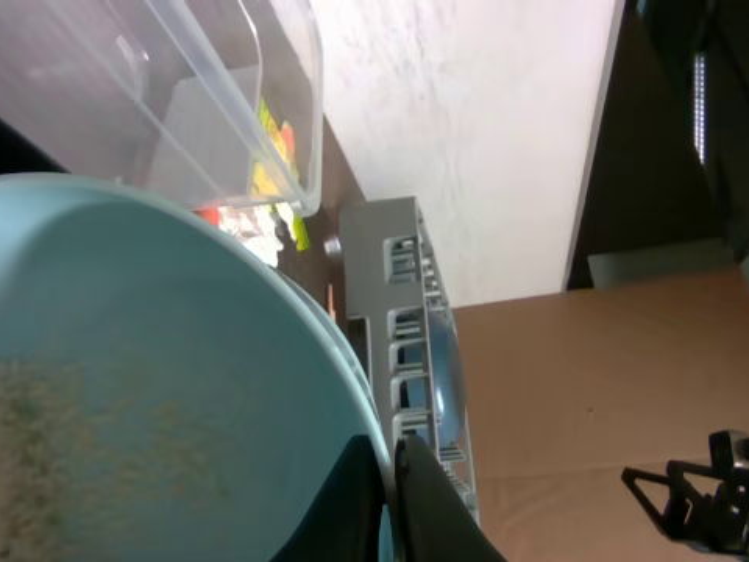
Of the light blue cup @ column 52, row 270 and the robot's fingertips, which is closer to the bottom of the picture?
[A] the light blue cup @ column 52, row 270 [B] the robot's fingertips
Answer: B
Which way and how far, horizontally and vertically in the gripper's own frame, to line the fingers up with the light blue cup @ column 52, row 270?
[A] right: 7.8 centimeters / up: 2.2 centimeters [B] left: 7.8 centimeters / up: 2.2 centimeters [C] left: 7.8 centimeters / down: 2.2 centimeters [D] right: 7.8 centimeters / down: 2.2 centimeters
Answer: B
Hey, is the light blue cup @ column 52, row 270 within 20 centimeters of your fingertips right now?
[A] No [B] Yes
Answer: B
